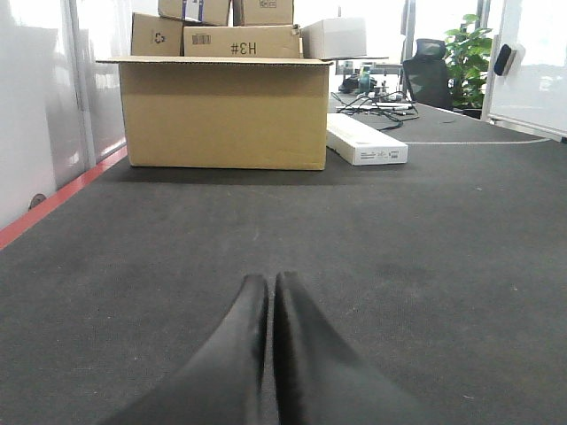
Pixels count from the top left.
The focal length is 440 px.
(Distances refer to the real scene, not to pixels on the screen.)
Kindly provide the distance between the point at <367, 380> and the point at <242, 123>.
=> approximately 92.0 cm
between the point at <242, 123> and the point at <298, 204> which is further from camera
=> the point at <242, 123>
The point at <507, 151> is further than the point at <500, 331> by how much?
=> approximately 79.0 cm
